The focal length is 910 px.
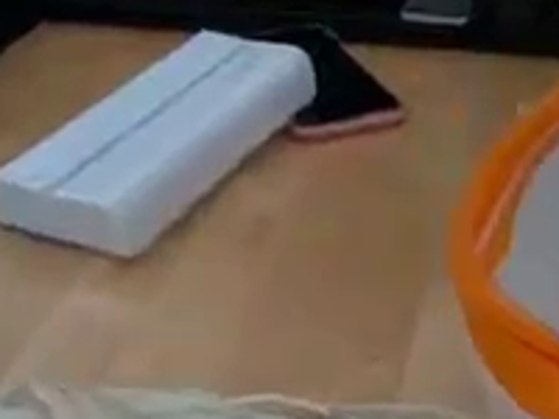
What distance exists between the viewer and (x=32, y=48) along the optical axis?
759 millimetres

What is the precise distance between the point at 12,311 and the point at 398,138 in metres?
0.251

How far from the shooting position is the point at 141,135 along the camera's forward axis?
1.789 feet

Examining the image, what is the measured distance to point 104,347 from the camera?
1.471 ft

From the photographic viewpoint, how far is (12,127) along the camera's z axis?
652mm

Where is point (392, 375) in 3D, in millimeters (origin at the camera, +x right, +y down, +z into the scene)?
(50, 75, 407)

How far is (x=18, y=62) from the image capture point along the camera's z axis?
29.15 inches

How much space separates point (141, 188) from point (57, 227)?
49 mm

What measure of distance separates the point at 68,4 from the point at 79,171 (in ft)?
1.051

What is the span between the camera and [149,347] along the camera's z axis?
0.444 m

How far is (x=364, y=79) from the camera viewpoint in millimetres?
643

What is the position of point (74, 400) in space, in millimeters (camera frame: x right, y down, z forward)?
(-53, 52, 258)

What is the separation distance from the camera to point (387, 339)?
429 millimetres

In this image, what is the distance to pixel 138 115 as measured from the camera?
0.564 metres

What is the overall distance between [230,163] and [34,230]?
11.0 cm

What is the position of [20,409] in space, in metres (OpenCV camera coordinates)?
(-0.066, 0.054, 0.260)
